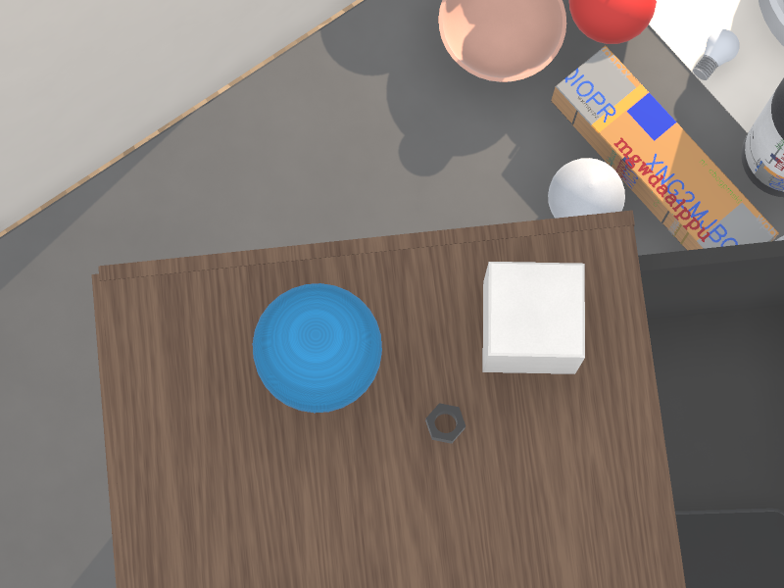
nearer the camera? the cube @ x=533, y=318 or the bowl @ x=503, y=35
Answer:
the cube
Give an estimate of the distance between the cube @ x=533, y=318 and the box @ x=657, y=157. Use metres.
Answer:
around 0.59 m
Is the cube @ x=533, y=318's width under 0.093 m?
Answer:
yes
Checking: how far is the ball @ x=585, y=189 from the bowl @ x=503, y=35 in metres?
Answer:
around 0.16 m
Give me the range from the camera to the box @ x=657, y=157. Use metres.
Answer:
around 1.40 m
